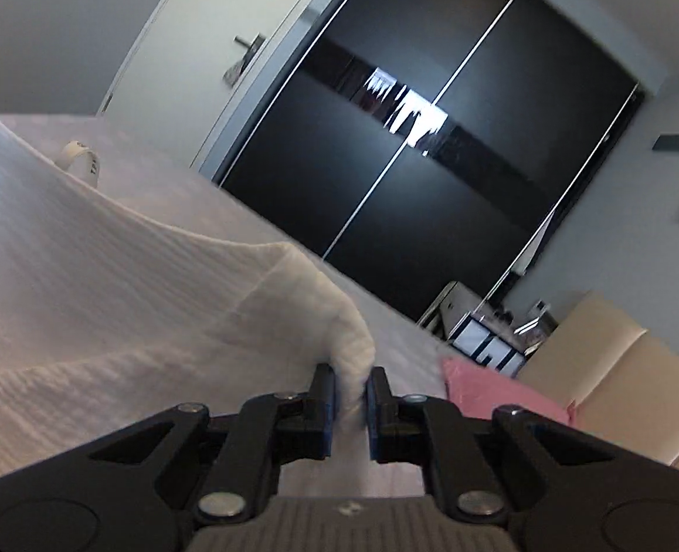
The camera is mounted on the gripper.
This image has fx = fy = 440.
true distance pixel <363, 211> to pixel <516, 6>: 1.57 m
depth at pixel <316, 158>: 2.47 m
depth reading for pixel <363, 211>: 2.51 m
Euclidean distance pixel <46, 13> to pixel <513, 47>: 2.54 m
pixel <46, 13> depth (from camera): 1.51 m
